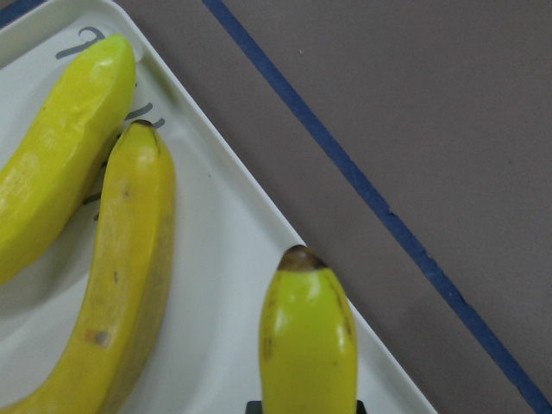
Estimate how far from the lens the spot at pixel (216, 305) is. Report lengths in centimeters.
Its depth is about 21.8 centimeters.
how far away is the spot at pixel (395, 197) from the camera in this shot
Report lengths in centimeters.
I'd say 23.5 centimeters.
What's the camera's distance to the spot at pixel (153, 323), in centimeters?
Looks like 20.6 centimeters.
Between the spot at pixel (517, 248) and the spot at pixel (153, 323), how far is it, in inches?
I get 8.2 inches.
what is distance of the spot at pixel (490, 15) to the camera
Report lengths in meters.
The spot at pixel (490, 15) sits about 0.257 meters away.
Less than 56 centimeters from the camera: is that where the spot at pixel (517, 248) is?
Yes
